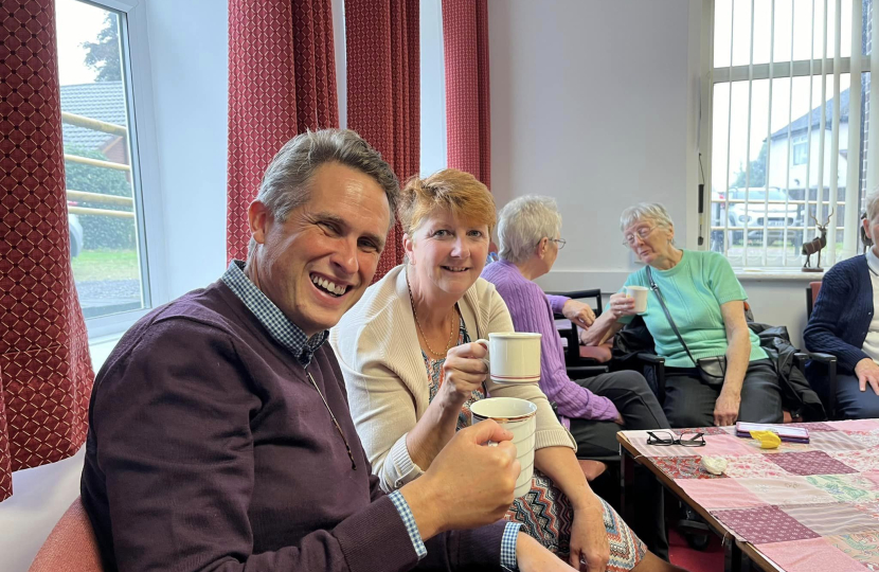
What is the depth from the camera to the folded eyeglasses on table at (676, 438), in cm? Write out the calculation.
Edges: (646, 438), (705, 440)
True size parallel to the image plane ≈ 16.9 cm
Size in the image = √((705 − 646)² + (440 − 438)²) = 59 px
Focal length ≈ 530 px
Depth = focal length × true size ÷ size in the image = 530 × 16.9 ÷ 59 = 151.8 cm
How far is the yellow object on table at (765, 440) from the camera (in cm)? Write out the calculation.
Edges: (753, 439), (780, 439)
True size parallel to the image plane ≈ 7.7 cm
Size in the image = 780 − 753 = 27 px
Depth = focal length × true size ÷ size in the image = 530 × 7.7 ÷ 27 = 151.1 cm
